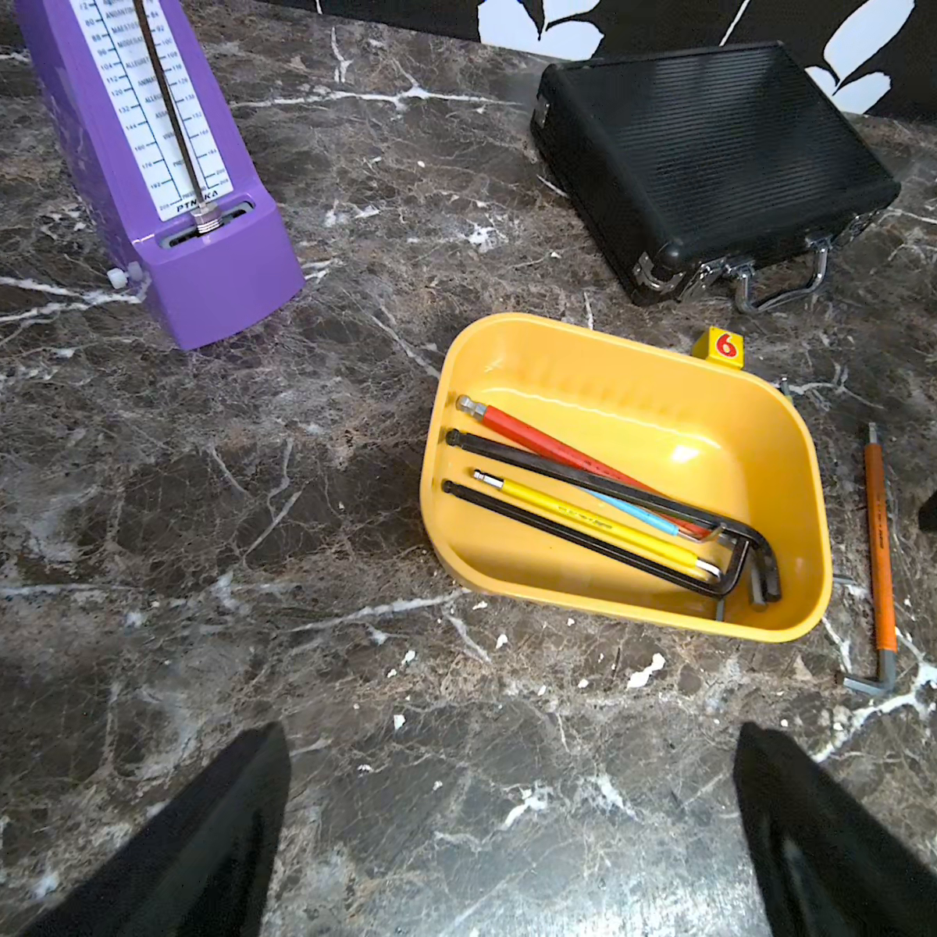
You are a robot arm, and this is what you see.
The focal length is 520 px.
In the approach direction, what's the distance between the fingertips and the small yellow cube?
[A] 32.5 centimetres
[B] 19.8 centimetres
[A]
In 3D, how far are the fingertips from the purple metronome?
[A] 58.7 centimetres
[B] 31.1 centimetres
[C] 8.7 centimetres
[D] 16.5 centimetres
[B]
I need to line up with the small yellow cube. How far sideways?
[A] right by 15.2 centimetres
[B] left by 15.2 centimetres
[A]
